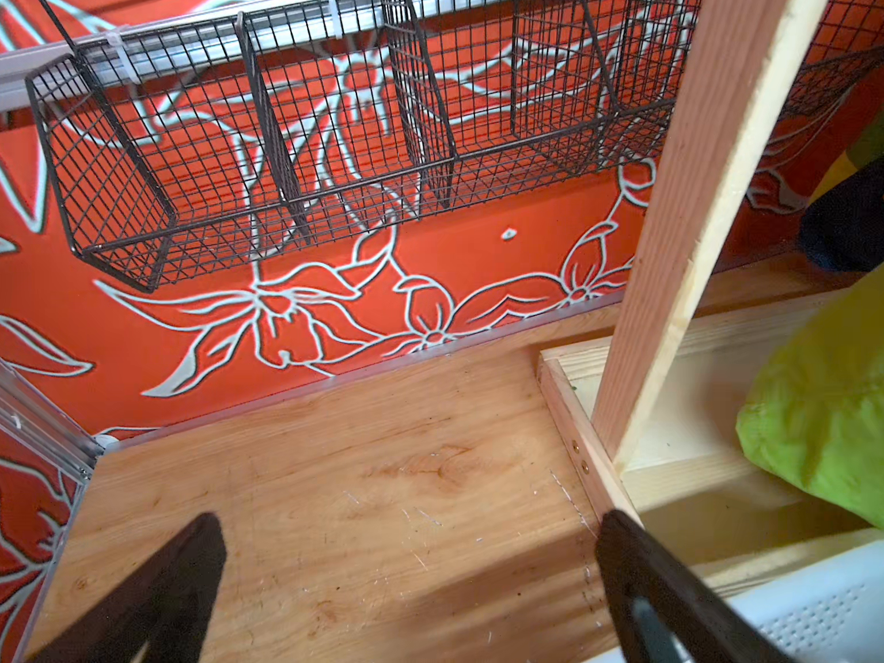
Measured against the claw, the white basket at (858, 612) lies right.
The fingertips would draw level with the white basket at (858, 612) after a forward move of 0.083 m.
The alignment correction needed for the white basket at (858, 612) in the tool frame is 0.303 m right and 0.198 m down.
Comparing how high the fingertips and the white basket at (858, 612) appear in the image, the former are higher.
